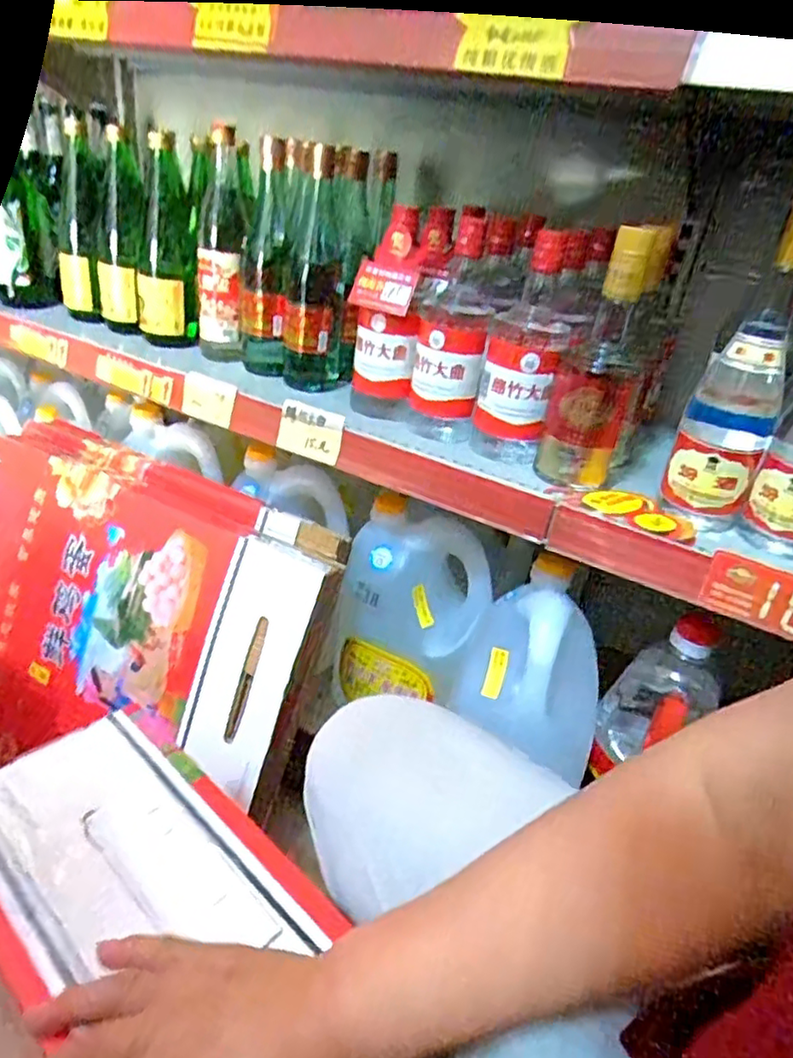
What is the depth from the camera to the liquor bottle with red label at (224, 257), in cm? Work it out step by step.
Edges: (221, 122), (221, 362)
Real size across the view ~ 29.3 cm
Size in the image = 362 - 122 = 240 px
Focal length ~ 640 px
Distance = focal length * real size / size in the image = 640 * 29.3 / 240 = 78.1 cm
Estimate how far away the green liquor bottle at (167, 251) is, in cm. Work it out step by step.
Edges: (159, 130), (168, 347)
Real size across the view ~ 27.3 cm
Size in the image = sqrt((168 - 159)**2 + (347 - 130)**2) = 217 px
Distance = focal length * real size / size in the image = 640 * 27.3 / 217 = 80.5 cm
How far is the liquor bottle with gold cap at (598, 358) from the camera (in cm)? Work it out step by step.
Edges: (636, 225), (566, 487)
Real size across the view ~ 25.4 cm
Size in the image = sqrt((636 - 566)**2 + (487 - 225)**2) = 271 px
Distance = focal length * real size / size in the image = 640 * 25.4 / 271 = 60.0 cm
